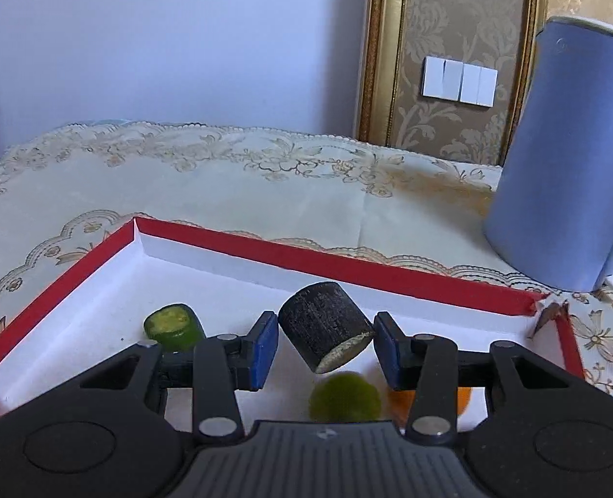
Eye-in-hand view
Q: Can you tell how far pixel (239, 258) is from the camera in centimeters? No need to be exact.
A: The depth is 26 cm.
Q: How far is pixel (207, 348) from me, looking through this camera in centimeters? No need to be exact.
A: It's about 9 cm away.
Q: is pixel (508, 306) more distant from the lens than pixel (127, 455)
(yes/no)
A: Yes.
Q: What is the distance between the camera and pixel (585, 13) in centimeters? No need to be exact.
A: Its depth is about 57 cm.
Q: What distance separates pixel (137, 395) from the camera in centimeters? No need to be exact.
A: Approximately 7 cm.
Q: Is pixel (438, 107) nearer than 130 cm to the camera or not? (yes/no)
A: Yes.
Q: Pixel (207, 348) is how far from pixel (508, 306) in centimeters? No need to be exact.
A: 20 cm
